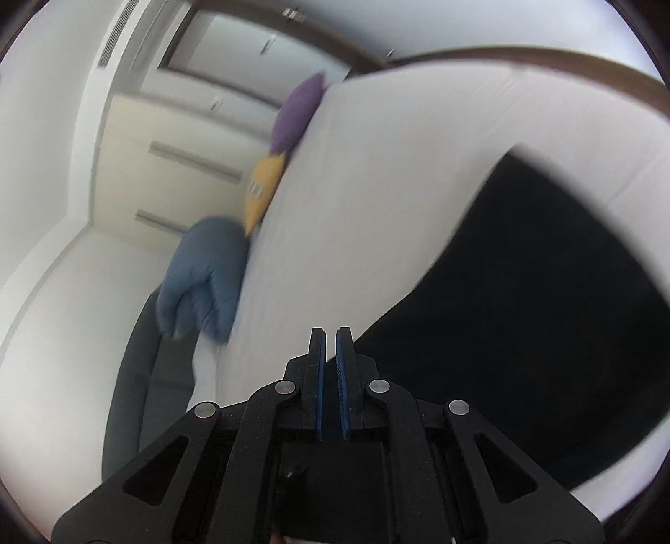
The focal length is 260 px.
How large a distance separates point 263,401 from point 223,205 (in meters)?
3.252

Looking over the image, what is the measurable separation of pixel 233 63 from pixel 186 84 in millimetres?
711

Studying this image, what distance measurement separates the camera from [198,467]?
0.048 m

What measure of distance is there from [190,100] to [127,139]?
978mm

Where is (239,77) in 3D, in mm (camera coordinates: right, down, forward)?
(-1246, -2713, 2672)

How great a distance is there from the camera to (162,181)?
257.5cm

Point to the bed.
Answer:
(377, 188)

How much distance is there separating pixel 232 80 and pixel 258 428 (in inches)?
156.91

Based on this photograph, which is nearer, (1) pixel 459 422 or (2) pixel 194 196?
(1) pixel 459 422

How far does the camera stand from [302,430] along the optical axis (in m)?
0.070

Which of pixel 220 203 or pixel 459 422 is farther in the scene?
pixel 220 203

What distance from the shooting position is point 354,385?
0.285 ft

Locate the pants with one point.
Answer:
(524, 293)

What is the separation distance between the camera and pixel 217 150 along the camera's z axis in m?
2.583

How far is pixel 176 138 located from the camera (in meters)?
2.362

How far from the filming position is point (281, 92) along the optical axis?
2919mm

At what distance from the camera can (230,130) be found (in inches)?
98.84

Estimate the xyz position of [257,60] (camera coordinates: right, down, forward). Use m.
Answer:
(-0.991, -2.932, 2.587)

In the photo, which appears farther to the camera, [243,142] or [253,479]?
[243,142]
